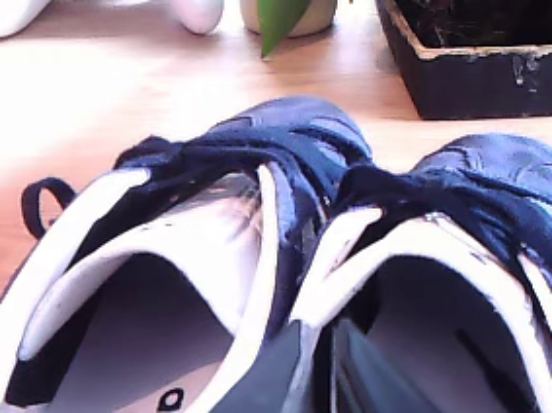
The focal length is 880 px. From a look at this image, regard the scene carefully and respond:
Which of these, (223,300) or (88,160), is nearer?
(223,300)

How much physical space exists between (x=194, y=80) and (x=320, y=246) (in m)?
0.291

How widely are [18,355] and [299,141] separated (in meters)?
0.103

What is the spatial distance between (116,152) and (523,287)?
26.7 cm

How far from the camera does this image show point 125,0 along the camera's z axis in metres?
0.607

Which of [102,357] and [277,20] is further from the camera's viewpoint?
[277,20]

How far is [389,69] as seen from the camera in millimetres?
508

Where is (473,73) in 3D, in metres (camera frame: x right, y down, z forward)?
(0.098, -0.067, 0.437)

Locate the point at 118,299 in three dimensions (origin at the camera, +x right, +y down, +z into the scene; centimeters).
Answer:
(-4.8, 2.8, 27.3)

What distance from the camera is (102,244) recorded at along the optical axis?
0.264 m

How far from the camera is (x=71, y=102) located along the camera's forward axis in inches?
19.16

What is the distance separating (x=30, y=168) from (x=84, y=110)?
0.060 metres

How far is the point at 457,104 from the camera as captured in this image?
450 mm

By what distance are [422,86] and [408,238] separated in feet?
0.779

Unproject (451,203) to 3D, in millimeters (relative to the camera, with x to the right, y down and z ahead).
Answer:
(46, -1, 232)

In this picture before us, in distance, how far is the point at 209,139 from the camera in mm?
277

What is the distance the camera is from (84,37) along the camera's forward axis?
0.559 m

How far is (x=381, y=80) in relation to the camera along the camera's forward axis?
49.7cm

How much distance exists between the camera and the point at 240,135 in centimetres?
27.5

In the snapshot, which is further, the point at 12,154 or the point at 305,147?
the point at 12,154
